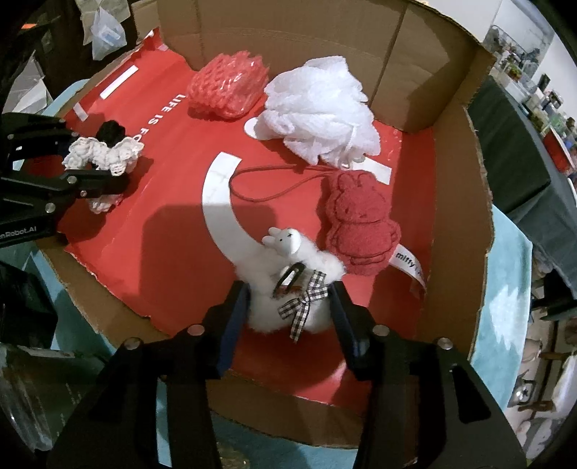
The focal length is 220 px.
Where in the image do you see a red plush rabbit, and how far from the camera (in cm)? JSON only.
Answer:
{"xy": [357, 224], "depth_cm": 12.0}

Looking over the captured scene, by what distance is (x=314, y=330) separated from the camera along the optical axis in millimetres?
108

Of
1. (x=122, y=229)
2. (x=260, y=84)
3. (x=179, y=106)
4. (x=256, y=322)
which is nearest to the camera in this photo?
(x=256, y=322)

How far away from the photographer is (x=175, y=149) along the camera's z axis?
0.164m

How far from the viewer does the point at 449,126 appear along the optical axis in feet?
0.443

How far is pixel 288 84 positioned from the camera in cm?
13.1

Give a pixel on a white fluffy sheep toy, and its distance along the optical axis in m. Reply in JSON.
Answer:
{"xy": [288, 289], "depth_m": 0.112}

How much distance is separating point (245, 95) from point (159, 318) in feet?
0.597

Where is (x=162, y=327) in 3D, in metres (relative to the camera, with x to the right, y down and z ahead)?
(-0.073, 0.055, 0.108)

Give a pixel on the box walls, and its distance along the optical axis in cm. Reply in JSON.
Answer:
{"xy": [455, 201], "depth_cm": 10.8}

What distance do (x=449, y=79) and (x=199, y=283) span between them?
0.254 metres

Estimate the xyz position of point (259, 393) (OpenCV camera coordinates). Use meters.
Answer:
(-0.015, 0.082, 0.093)

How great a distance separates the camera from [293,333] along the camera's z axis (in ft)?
0.343

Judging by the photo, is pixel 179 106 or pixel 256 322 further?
pixel 179 106

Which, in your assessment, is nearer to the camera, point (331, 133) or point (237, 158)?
point (331, 133)

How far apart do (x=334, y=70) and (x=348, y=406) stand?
8.46 inches

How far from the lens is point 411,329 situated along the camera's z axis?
103mm

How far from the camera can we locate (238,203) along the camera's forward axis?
149 mm

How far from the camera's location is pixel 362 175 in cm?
13.6

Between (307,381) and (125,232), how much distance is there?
0.519 feet
